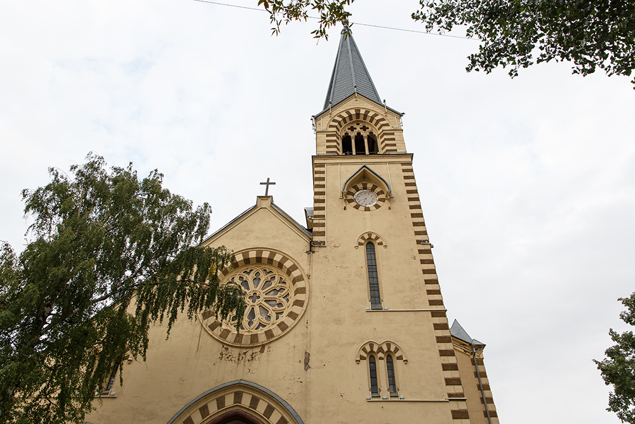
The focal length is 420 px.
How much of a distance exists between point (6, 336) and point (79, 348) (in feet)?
4.19

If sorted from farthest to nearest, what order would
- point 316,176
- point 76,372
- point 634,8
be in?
point 316,176 > point 76,372 > point 634,8

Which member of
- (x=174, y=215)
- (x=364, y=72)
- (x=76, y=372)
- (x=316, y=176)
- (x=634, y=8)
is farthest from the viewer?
(x=364, y=72)

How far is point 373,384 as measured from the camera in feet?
41.2

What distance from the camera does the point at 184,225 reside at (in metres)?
11.3

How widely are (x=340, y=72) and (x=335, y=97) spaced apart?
14.0 feet

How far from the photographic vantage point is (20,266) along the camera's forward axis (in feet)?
29.3

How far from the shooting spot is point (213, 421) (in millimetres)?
11805

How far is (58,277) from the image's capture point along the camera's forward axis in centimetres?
863

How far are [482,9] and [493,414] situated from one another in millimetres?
11794

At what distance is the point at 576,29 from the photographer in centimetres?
795

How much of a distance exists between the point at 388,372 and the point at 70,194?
10.0m

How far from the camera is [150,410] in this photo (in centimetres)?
1184

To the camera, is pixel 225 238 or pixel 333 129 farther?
pixel 333 129

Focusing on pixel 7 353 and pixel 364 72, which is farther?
pixel 364 72

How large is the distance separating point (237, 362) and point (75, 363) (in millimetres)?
5236

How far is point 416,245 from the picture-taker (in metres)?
15.7

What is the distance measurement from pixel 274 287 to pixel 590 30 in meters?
11.4

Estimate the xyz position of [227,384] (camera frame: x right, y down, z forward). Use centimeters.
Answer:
(-262, 498, 1226)

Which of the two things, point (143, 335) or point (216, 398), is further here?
point (216, 398)

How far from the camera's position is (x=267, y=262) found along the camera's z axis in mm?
15602

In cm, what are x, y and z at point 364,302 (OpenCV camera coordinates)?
(156, 301, 1412)

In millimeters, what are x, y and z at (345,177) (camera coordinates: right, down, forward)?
(1196, -1484, 18344)
